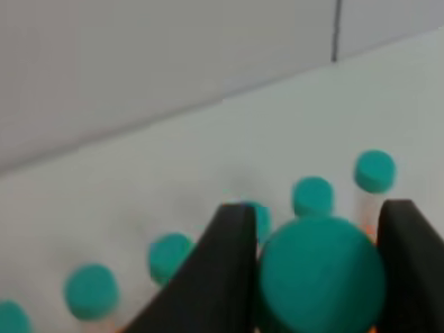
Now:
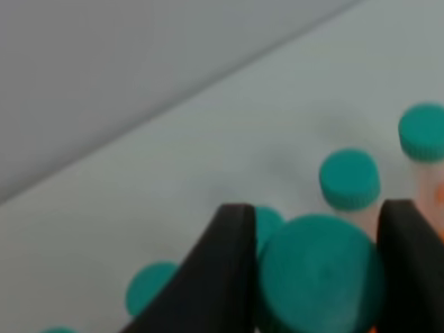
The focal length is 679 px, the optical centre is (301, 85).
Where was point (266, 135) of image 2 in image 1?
[184, 183]
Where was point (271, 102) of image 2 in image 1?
[193, 155]
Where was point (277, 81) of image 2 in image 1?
[201, 138]
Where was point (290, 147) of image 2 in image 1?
[202, 196]
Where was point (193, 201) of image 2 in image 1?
[111, 229]
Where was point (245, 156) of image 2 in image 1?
[163, 198]
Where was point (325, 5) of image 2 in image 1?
[253, 80]
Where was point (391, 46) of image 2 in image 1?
[302, 125]
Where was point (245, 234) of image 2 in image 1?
on the gripper
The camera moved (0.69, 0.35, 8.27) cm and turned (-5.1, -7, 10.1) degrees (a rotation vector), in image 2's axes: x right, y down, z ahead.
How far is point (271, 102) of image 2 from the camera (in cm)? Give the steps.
Same point in image 1: (193, 155)
Lens distortion: small
Without the rotation = (193, 155) rotated by (5.1, 7, -10.1) degrees = (285, 104)
Disparity in x = 285 - 271 = 14 px
Pixels from centre = 285 - 301 = -16 px
Depth = (focal length * move right - pixels from centre * move ahead) / disparity = (679 * 0.69 - (-16) * 8.27) / 14 = (468.51 - (-132.32)) / 14 = 600.83 / 14 = 42.9 cm
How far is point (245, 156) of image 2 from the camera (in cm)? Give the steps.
Same point in image 1: (163, 198)
Lens distortion: small
Without the rotation = (163, 198) rotated by (5.1, 7, -10.1) degrees = (264, 150)
Disparity in x = 264 - 245 = 19 px
Pixels from centre = 264 - 301 = -37 px
Depth = (focal length * move right - pixels from centre * move ahead) / disparity = (679 * 0.69 - (-37) * 8.27) / 19 = (468.51 - (-305.99)) / 19 = 774.5 / 19 = 40.8 cm
